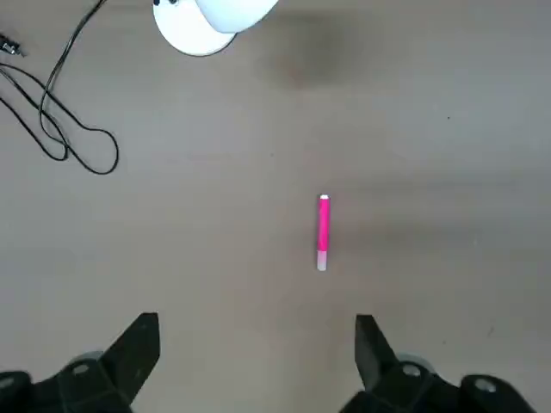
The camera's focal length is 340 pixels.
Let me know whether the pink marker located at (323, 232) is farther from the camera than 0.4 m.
yes
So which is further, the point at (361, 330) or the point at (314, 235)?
the point at (314, 235)
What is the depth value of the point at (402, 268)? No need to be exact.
0.59 m
